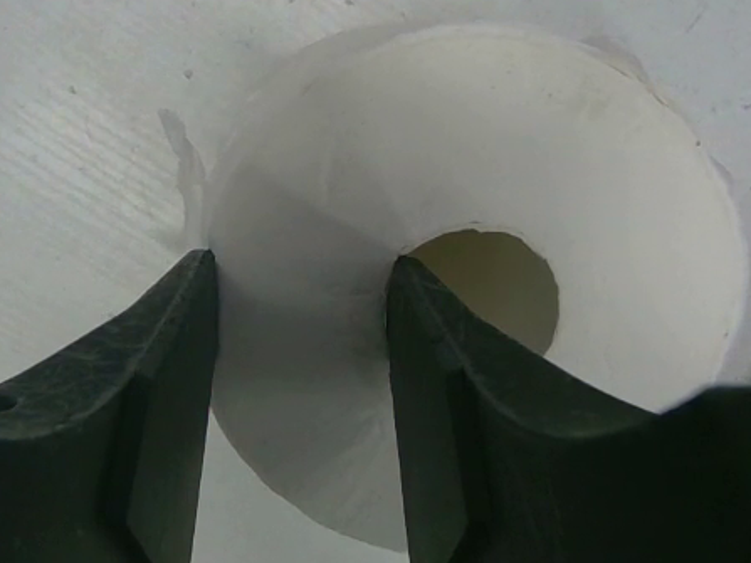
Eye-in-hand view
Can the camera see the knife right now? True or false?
false
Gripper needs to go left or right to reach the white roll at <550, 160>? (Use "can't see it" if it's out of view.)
right
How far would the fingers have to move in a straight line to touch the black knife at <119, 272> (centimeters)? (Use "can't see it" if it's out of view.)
can't see it
